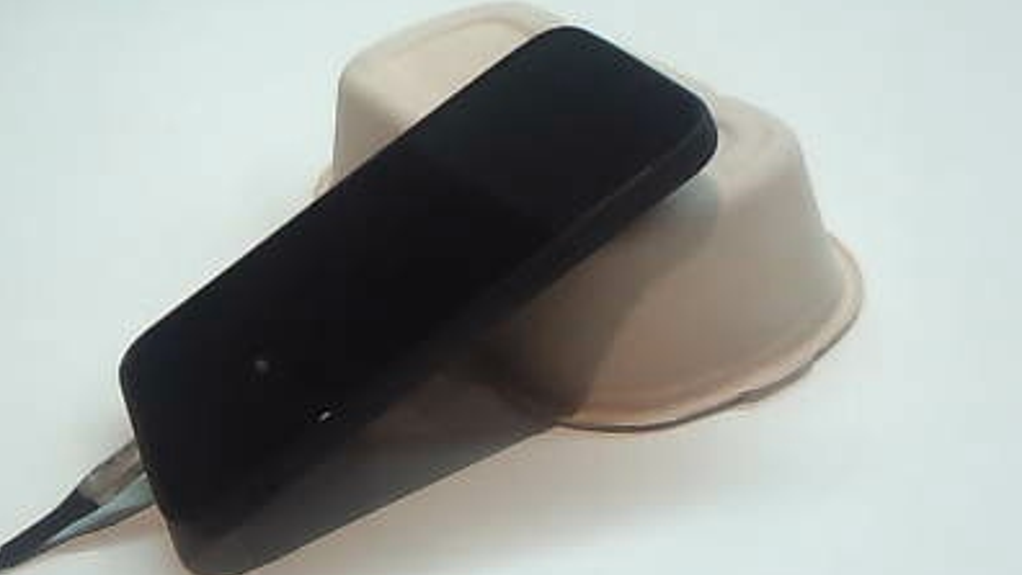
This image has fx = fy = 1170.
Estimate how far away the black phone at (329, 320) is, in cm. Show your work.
Real size ≈ 16.2 cm
Edge pixels: (145, 463), (654, 71)
Size in the image = √((654 − 145)² + (463 − 71)²) = 642 px
Depth = focal length × real size ÷ size in the image = 1170 × 16.2 ÷ 642 = 29.5 cm
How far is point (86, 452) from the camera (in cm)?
32.9
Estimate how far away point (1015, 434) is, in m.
0.278
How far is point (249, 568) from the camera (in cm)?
28.5
